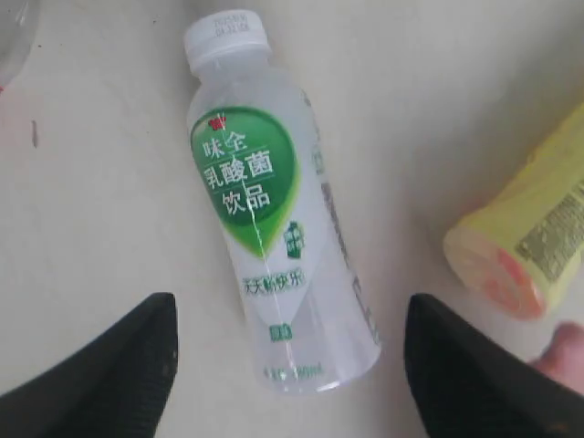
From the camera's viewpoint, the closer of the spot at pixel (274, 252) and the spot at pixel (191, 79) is the spot at pixel (274, 252).
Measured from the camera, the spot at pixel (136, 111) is 248 mm away.
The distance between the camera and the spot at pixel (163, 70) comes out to 251 mm.
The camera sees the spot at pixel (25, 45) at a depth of 236 mm.
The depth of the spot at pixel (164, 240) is 249 mm.
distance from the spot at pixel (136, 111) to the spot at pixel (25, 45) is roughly 64 mm
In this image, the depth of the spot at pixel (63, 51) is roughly 242 mm.
